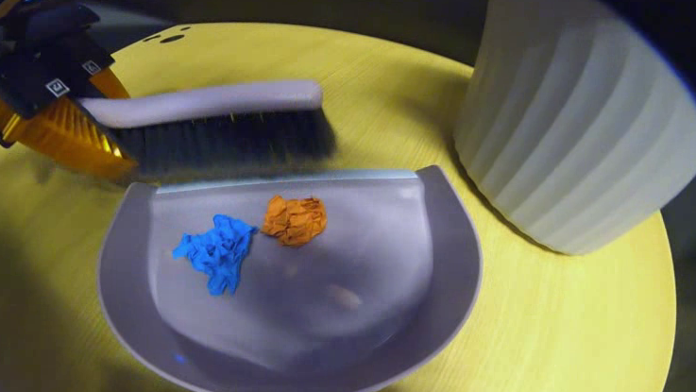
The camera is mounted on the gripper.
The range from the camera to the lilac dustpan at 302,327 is 0.137 m.
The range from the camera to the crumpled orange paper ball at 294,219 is 0.169 m.
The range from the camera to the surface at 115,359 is 0.106 m.
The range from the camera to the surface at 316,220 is 0.173 m.
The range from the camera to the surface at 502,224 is 0.199 m.
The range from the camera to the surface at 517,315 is 0.151 m.
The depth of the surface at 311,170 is 0.207 m.
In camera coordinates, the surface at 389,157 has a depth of 0.231 m.
